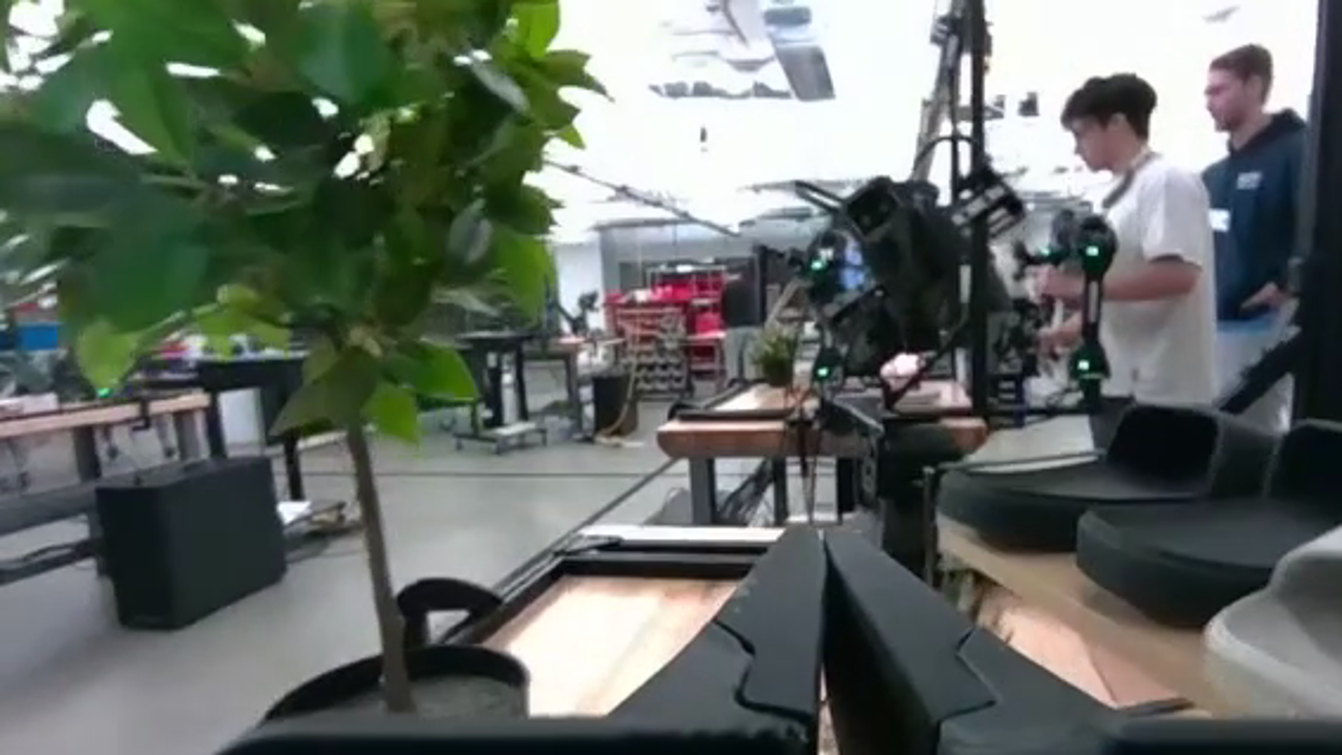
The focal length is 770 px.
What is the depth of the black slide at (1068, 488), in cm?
38.4
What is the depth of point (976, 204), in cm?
61.0
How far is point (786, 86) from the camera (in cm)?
464.6
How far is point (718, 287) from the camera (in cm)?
511.1
